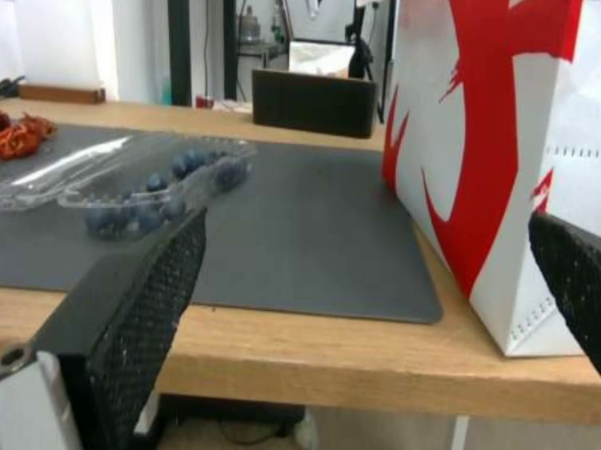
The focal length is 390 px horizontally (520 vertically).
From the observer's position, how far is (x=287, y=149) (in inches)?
23.40

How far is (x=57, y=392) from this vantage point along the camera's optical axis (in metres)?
0.069

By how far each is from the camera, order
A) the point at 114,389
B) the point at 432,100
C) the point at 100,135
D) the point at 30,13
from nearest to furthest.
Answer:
1. the point at 114,389
2. the point at 432,100
3. the point at 100,135
4. the point at 30,13

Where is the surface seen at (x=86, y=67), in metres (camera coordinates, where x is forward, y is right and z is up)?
(0.808, -0.429, 0.239)

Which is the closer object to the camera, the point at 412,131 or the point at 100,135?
the point at 412,131

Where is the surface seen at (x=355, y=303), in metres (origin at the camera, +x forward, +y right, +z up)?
(0.259, 0.037, -0.039)

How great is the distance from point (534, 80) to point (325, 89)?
0.524 m

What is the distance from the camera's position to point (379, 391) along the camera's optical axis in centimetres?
21.2

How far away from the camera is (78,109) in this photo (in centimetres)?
75.8

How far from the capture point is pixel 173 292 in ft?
0.339

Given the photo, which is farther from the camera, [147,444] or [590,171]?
[147,444]

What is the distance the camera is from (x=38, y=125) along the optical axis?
0.542 metres

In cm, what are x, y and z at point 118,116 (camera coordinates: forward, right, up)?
(72.4, -32.8, 14.8)

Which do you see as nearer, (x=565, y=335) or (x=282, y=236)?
(x=565, y=335)

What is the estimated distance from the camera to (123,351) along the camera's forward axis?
0.265ft

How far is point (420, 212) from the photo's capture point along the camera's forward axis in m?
0.338

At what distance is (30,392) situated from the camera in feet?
0.220

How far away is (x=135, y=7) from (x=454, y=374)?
93.5 cm

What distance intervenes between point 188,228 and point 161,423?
4.010 ft

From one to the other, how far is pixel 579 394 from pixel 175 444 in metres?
1.145

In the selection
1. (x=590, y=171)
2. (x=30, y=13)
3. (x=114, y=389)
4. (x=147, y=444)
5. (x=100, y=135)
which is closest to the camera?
(x=114, y=389)

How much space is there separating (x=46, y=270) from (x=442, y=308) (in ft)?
0.905

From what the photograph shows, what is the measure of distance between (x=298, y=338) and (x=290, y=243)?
0.108 metres
